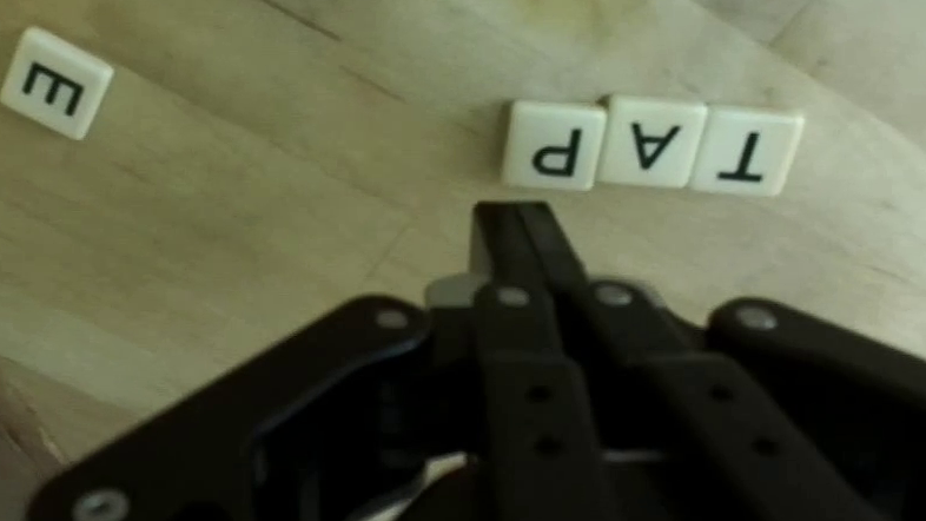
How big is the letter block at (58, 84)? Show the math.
True size ≈ 1.9 cm
Edge pixels: (12, 61), (99, 105)
Apparent size = √((99 − 12)² + (105 − 61)²) = 97 px
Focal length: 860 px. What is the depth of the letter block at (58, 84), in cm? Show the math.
Depth = focal length × true size ÷ apparent size = 860 × 1.9 ÷ 97 = 16.8 cm
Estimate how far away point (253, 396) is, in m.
0.103
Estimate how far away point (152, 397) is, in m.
0.227
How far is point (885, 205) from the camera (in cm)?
18.0
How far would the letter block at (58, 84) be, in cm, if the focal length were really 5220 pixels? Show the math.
Depth = focal length × true size ÷ apparent size = 5220 × 1.9 ÷ 97 = 102.2 cm
